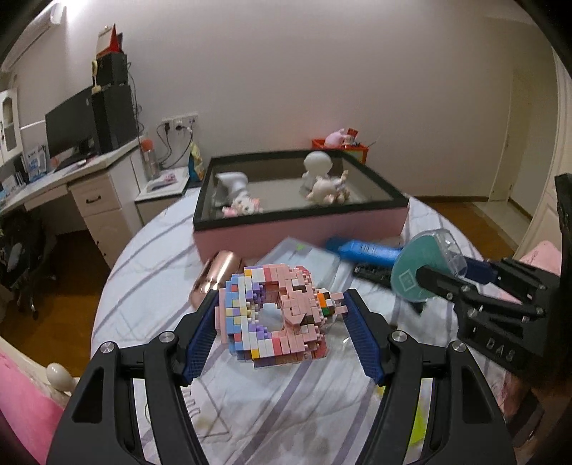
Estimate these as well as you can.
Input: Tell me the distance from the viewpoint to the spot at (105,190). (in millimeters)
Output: 789 millimeters
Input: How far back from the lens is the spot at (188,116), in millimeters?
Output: 1137 millimeters
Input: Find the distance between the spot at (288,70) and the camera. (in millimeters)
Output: 1078 millimeters
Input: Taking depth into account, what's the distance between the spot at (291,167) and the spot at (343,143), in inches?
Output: 43.4 inches
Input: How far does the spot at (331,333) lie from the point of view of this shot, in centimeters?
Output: 17.8 centimeters
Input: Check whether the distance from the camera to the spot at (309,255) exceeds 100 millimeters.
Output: yes
